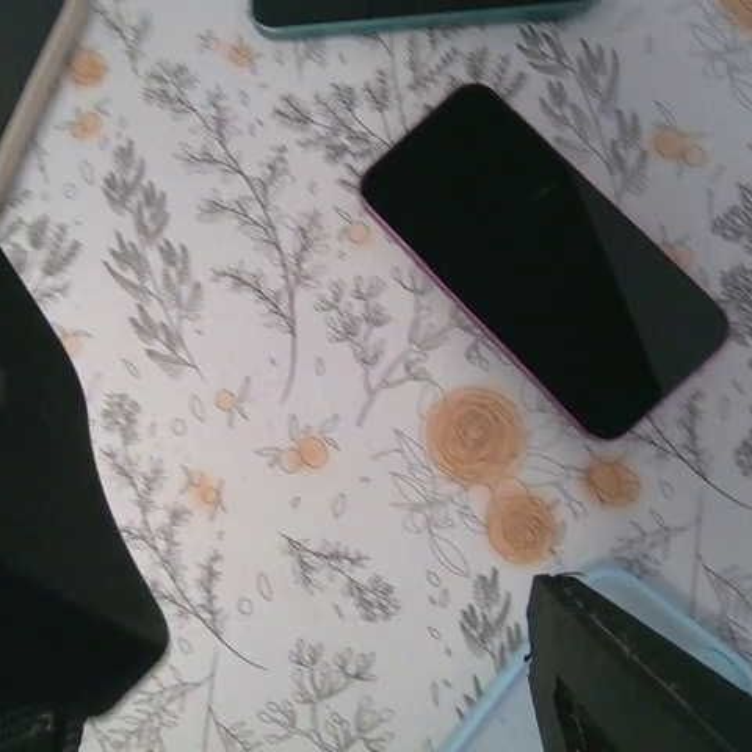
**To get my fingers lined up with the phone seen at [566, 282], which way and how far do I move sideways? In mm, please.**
Right: 96mm.

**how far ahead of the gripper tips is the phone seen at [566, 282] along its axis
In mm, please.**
185mm.

